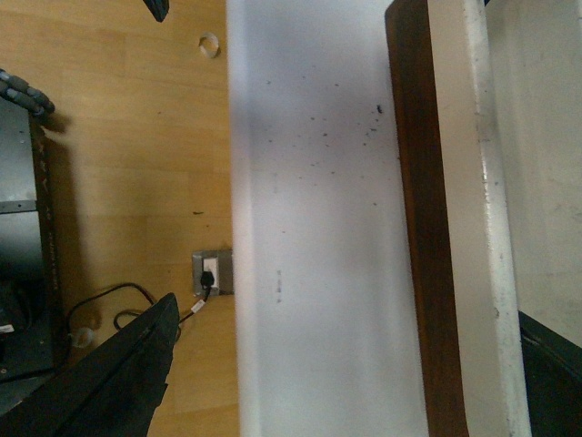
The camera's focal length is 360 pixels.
Which lies at a shorter distance from the camera: the spot at (329, 366) or the spot at (3, 139)? -> The spot at (329, 366), by the look of it.
How far is the spot at (322, 118) from me, looking through this camera (inches)? A rough figure will do. -> The camera is 10in from the spot at (322, 118).
20in: is the spot at (330, 50) farther than that from the camera? -> no
Report the depth value at the spot at (425, 321). Give it in inches. A rough figure will do. -> Estimated at 10in.
Camera distance of the spot at (150, 338) (inches)? A rough figure will do. -> Somewhere near 3in.
distance from camera to the spot at (495, 145) (inches)? A rough figure will do. -> Looks like 3in.
